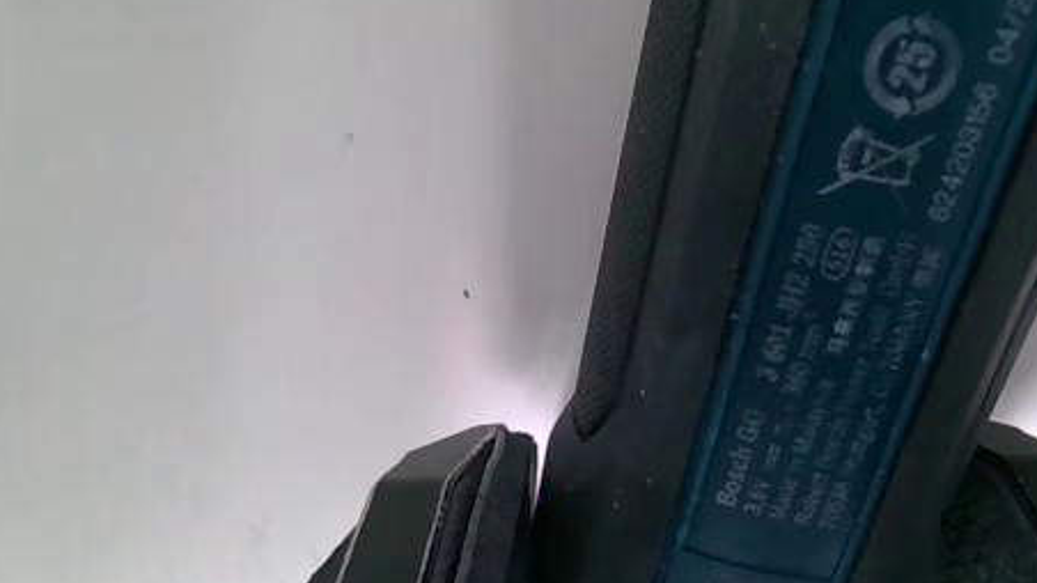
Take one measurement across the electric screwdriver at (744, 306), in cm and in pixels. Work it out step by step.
True span ≈ 3.2 cm
Opposite edges: (604, 247), (988, 410)
Apparent span = √((988 - 604)² + (410 - 247)²) = 417 px
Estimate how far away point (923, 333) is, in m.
0.063
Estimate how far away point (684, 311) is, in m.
0.065
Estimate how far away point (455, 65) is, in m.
0.084
